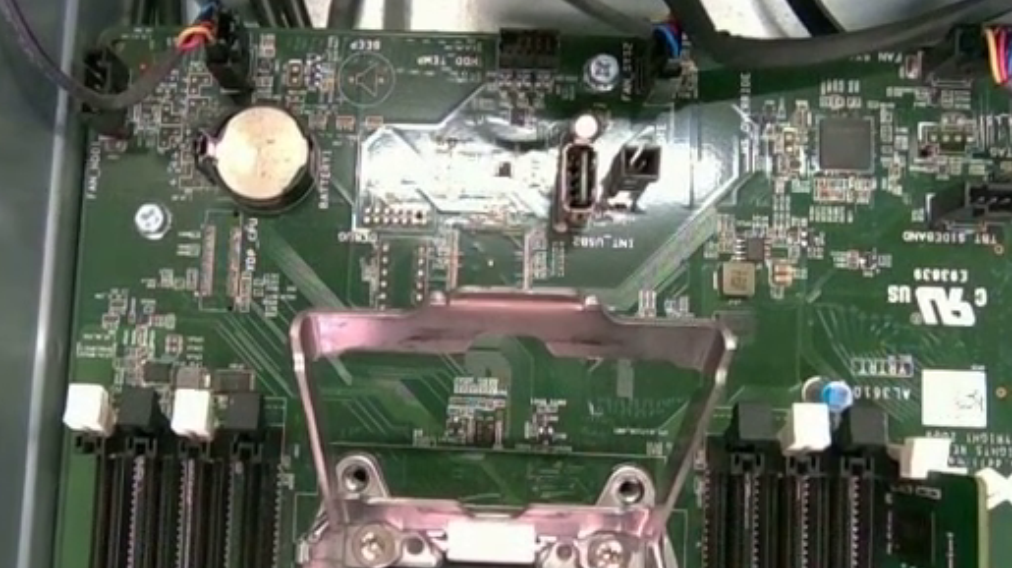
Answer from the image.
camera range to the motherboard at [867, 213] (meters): 0.16
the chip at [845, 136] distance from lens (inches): 6
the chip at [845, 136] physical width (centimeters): 1
